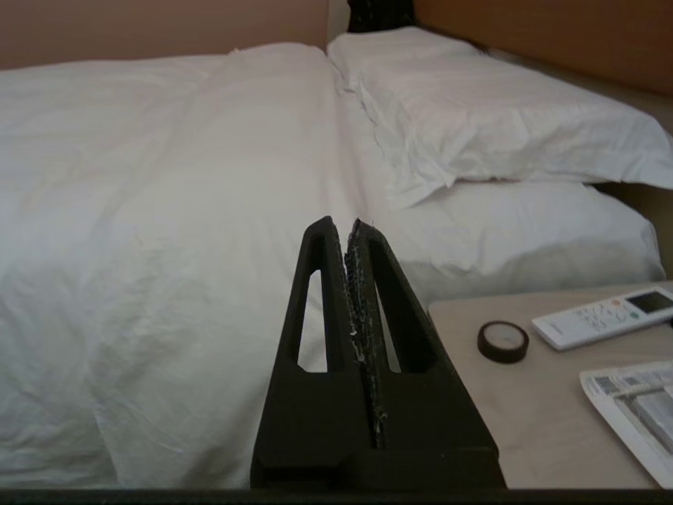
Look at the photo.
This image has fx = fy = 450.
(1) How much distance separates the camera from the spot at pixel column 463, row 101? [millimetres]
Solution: Roughly 804 millimetres.
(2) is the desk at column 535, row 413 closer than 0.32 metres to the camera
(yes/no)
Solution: No.
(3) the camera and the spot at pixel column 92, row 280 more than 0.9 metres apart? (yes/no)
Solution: No.
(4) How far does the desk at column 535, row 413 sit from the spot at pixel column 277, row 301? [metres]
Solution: Roughly 0.302 metres.
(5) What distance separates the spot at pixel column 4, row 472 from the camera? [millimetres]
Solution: Roughly 675 millimetres.
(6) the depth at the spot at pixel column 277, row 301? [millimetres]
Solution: Roughly 548 millimetres.
